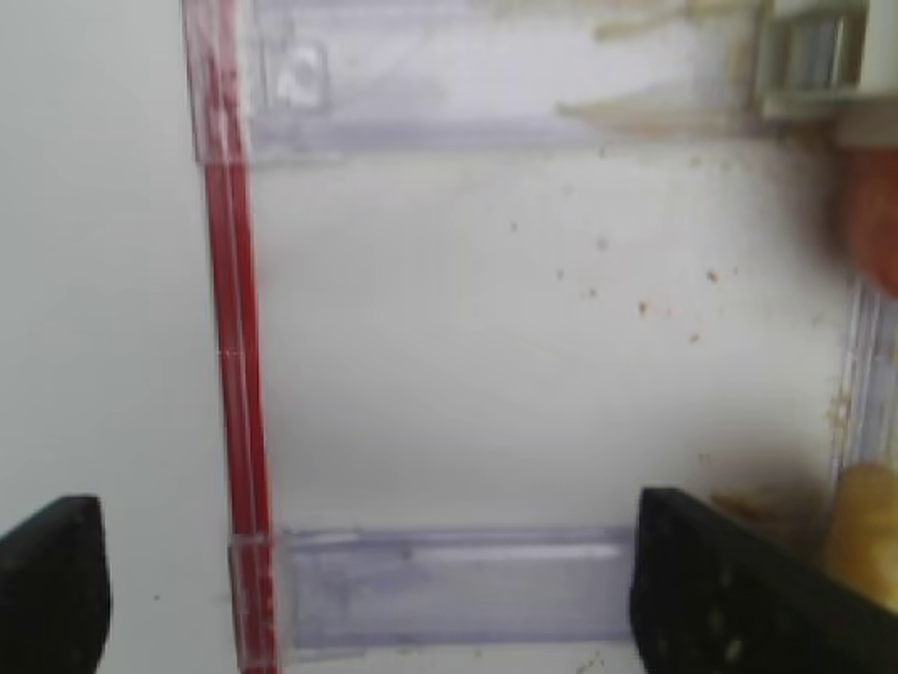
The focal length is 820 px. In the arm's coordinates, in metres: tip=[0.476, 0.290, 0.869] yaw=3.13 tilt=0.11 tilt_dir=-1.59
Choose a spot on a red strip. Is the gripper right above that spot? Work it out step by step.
Red strip: pixel (209, 40)
Spot straight below the gripper: (365, 366)
Error right in the picture ~ -0.037 m
Error up in the picture ~ 0.082 m
Picture right, in the arm's axes = (cos(yaw), sin(yaw)) = (cos(3.13), sin(3.13)) = (-1.000, 0.012)
Picture up, in the arm's axes = (-sin(yaw), cos(yaw)) = (-0.012, -1.000)
Move = error right * picture right + error up * picture up = -0.037 * (-1.000, 0.012) + 0.082 * (-0.012, -1.000) = (0.036, -0.082) m
Target = tip + move = (0.476, 0.290) + (0.036, -0.082) = (0.512, 0.208) m
Length of the move = sqrt(0.036**2 + (-0.082)**2) = 0.090 m
Lined up (within 0.02 m)? 0.090 >= 0.02, so no
